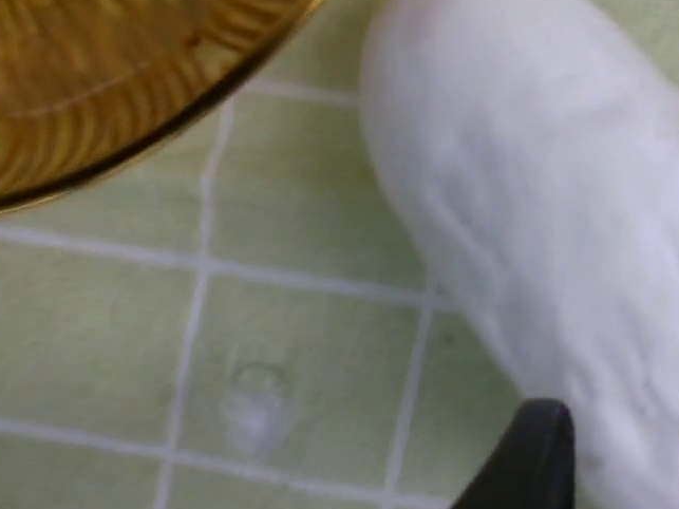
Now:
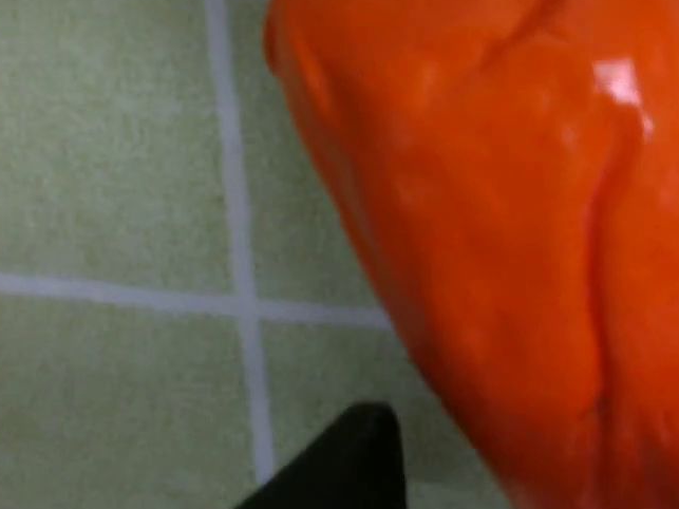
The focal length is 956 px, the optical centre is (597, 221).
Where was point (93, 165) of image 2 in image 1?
out of view
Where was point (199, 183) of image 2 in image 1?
out of view
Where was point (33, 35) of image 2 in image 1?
out of view
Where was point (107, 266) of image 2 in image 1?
out of view
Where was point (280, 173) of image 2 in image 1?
out of view
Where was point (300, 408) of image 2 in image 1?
out of view
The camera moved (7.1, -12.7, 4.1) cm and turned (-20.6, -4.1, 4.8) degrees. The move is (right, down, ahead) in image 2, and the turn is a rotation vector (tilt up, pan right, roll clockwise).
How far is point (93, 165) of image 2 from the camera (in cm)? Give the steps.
Match in image 1: out of view, so can't triangulate
Depth by eye: about 11.0 cm
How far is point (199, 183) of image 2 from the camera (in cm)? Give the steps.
Match in image 1: out of view, so can't triangulate
Depth by eye: about 10.9 cm
